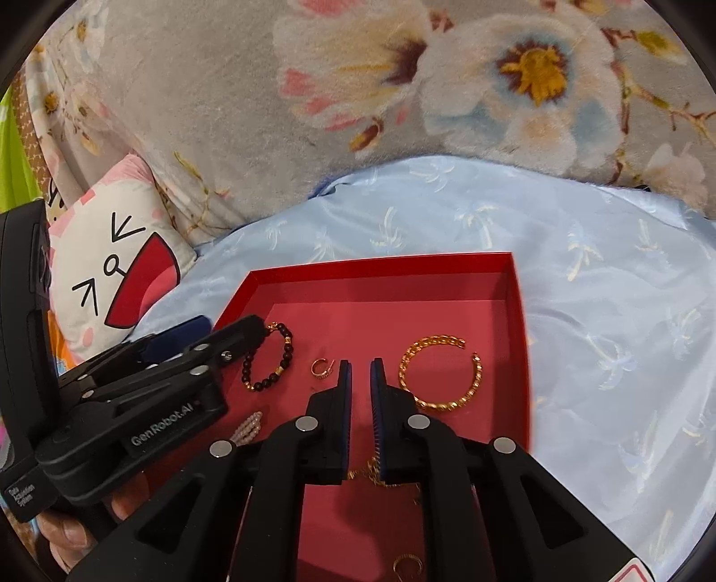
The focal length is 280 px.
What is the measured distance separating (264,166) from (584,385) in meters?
0.423

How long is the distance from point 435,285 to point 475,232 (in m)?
0.062

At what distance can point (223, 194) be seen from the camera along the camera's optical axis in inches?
15.35

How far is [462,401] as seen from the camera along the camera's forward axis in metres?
0.161

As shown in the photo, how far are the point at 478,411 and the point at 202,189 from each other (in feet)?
1.601

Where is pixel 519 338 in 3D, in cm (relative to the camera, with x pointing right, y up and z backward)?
(9.3, -2.2, -14.2)

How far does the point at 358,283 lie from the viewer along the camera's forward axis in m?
0.237

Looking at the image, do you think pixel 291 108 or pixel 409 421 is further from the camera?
pixel 291 108

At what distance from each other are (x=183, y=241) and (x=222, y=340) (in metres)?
0.457

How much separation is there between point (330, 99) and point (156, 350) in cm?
27.8

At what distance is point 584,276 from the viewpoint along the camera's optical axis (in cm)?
16.3

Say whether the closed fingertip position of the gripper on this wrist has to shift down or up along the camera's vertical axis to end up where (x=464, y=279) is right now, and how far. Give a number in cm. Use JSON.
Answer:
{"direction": "up", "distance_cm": 5.3}

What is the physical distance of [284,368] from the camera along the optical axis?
0.228 metres

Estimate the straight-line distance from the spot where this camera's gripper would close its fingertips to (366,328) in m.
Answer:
0.104

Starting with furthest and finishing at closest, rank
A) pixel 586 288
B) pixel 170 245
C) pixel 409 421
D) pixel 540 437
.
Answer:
pixel 170 245 > pixel 586 288 > pixel 540 437 > pixel 409 421

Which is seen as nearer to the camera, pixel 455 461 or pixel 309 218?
pixel 455 461

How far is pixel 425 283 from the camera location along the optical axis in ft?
0.707

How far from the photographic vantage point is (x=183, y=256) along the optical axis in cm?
43.6

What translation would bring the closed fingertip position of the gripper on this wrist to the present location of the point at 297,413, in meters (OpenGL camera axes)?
(-0.049, -0.050, -0.068)

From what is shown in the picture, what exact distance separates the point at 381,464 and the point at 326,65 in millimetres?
306

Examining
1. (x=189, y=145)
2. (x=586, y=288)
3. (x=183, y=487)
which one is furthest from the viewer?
(x=189, y=145)

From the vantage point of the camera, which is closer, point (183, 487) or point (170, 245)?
point (183, 487)

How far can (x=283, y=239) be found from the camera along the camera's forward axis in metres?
0.346

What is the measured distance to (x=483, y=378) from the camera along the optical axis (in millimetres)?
170

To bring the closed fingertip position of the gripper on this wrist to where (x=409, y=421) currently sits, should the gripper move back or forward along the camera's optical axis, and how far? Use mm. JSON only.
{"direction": "back", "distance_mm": 52}

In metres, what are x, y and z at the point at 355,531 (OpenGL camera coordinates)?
(-0.002, -0.141, -0.126)

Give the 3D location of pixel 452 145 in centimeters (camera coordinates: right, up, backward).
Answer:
(9.9, 16.6, -25.2)
